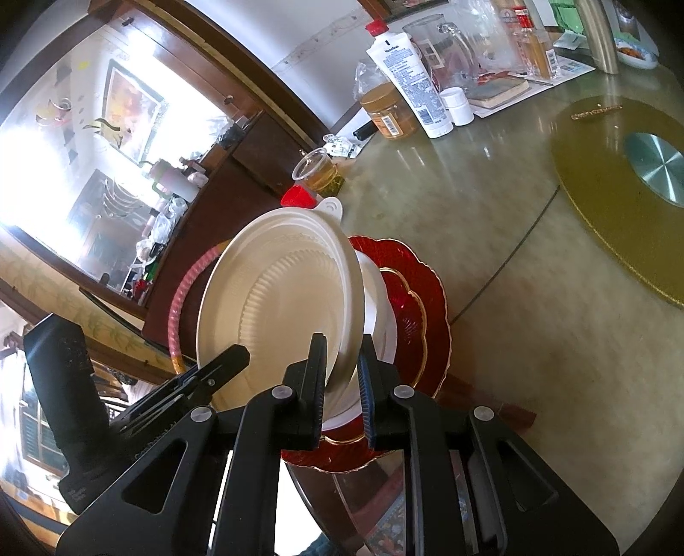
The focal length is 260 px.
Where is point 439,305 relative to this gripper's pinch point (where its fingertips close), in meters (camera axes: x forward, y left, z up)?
(0.036, -0.065, 0.019)

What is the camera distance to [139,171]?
0.891 metres

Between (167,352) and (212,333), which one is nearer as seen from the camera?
(212,333)

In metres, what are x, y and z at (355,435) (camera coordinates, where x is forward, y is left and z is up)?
(0.165, -0.012, -0.111)

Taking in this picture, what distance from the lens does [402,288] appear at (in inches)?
8.02

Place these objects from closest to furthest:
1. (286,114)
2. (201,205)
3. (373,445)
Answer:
(373,445)
(201,205)
(286,114)

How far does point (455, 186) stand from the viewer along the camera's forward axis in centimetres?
29.1

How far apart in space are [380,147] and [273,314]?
0.372 metres

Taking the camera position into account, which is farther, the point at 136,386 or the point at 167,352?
the point at 136,386

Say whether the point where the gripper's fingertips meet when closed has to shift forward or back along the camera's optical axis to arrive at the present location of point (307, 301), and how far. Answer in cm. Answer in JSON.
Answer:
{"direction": "forward", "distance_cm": 6.0}

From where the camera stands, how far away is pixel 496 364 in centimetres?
18.3

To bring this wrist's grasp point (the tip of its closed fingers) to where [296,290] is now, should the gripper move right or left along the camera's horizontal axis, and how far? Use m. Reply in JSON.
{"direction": "left", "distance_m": 0.032}

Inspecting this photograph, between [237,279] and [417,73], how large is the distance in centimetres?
31.7

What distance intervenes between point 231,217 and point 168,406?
112.1 cm

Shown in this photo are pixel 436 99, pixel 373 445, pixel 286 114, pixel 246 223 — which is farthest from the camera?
pixel 286 114

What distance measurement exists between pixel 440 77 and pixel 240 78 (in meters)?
1.316

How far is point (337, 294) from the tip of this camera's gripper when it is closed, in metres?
0.051

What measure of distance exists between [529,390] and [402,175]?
0.319 metres

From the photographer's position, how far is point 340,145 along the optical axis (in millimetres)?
493

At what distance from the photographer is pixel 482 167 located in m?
0.272

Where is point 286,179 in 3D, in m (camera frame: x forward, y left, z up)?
(1.337, 0.282, 0.538)

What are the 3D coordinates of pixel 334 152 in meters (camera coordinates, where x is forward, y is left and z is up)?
(0.508, 0.008, 0.266)

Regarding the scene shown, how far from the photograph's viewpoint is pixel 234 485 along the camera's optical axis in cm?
4.3

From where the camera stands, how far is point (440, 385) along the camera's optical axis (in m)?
0.137

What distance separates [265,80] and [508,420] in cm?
178.2

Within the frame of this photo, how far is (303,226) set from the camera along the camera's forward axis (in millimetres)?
159

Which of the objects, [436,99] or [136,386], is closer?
[436,99]
